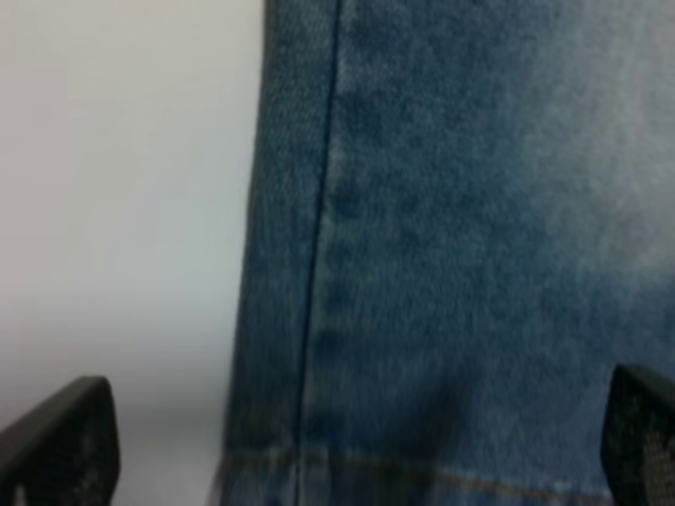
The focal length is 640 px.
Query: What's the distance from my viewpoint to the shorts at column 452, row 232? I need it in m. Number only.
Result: 0.142
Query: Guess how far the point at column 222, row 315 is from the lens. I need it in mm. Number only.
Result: 136
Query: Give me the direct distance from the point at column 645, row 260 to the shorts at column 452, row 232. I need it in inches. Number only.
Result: 2.2
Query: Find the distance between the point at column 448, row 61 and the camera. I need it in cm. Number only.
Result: 13.2
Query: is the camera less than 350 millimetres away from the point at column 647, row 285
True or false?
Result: True.
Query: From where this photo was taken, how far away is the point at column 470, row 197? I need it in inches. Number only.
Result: 5.6
